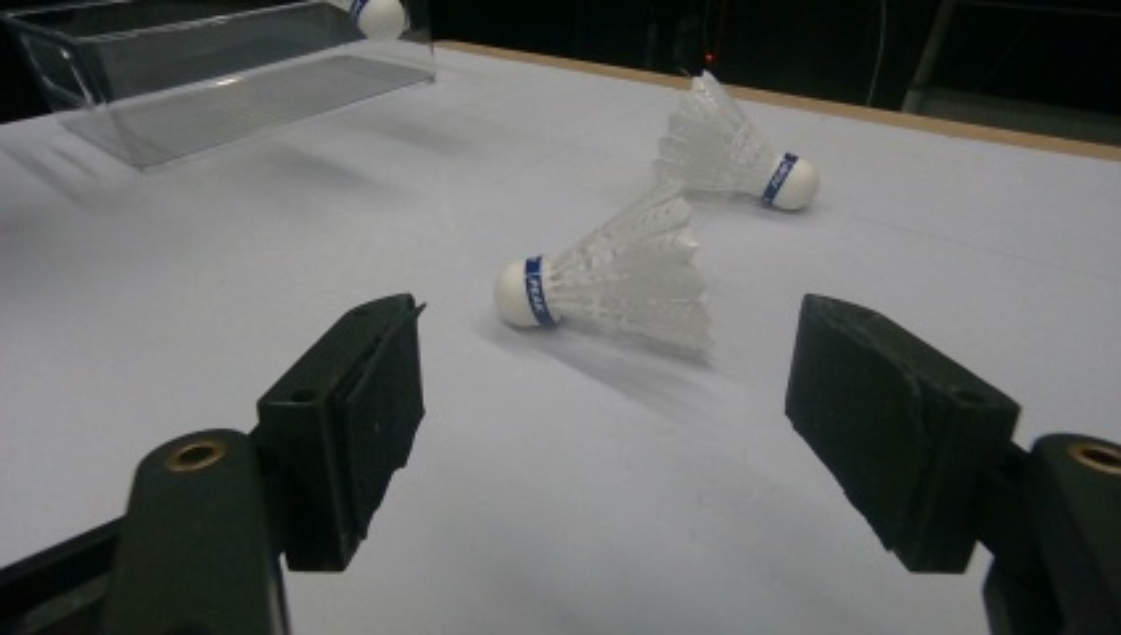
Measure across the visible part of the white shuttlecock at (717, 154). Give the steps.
Actual span ≈ 6.9 cm
Edge pixels: (672, 114), (774, 205)
Span in the image = √((774 − 672)² + (205 − 114)²) = 137 px
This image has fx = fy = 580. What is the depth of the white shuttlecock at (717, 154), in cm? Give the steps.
Distance from the camera = focal length × actual span ÷ span in the image = 580 × 6.9 ÷ 137 = 29.2 cm
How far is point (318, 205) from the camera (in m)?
0.314
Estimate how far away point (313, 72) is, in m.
0.413
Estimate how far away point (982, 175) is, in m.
0.320
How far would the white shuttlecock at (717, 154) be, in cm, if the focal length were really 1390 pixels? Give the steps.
Distance from the camera = focal length × actual span ÷ span in the image = 1390 × 6.9 ÷ 137 = 70.0 cm
